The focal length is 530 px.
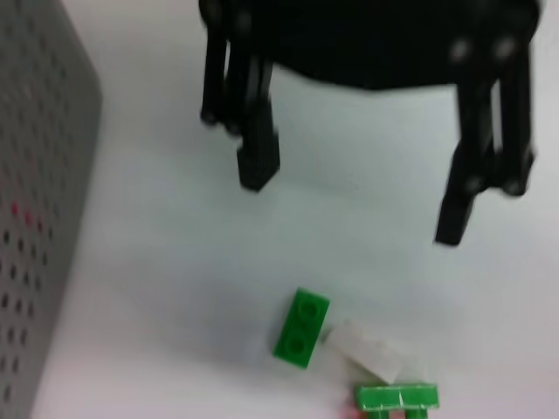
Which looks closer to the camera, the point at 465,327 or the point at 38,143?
the point at 38,143

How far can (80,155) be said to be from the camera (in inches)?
9.08

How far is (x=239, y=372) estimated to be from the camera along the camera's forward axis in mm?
230

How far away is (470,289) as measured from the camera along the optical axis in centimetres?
24.0

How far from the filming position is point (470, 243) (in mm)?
247

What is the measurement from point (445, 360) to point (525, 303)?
45mm

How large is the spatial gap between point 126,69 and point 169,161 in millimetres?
57

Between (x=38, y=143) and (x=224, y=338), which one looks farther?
(x=224, y=338)

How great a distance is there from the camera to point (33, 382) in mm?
211

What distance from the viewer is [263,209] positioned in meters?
0.252

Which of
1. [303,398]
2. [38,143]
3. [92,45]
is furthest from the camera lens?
[92,45]

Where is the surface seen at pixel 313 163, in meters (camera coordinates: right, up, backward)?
(0.019, 0.024, -0.259)

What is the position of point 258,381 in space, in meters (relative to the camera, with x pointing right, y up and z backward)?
(-0.007, -0.072, -0.229)

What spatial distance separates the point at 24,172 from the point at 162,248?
0.078m

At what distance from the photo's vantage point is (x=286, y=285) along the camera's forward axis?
0.241 meters

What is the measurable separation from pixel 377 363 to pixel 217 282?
78mm

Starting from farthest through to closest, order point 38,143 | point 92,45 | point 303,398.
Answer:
point 92,45 → point 303,398 → point 38,143

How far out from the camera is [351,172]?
0.844 ft

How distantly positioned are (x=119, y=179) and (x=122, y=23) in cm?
8.9

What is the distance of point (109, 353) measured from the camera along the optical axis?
232mm

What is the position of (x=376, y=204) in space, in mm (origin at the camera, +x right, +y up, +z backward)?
(48, 4, -252)

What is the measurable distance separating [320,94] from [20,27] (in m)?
0.143

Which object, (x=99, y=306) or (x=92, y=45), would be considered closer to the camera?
(x=99, y=306)
